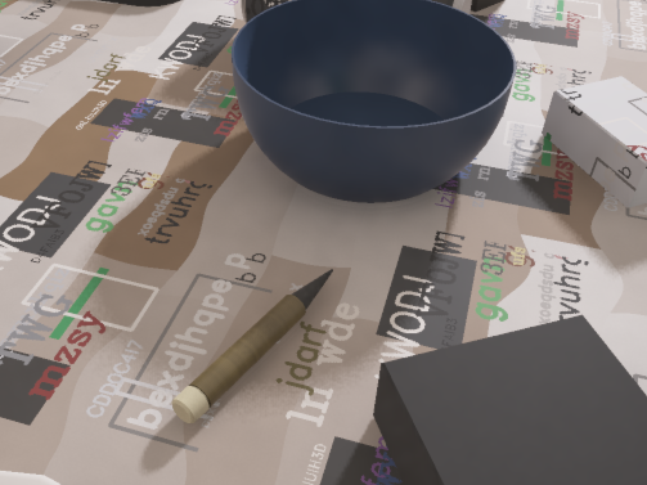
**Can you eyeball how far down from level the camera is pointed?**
42°

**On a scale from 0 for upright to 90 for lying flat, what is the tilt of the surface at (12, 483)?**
89°

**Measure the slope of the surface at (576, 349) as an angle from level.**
0°

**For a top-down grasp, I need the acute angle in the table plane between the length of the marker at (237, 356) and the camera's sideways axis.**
54°

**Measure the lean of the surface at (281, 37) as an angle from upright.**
8°

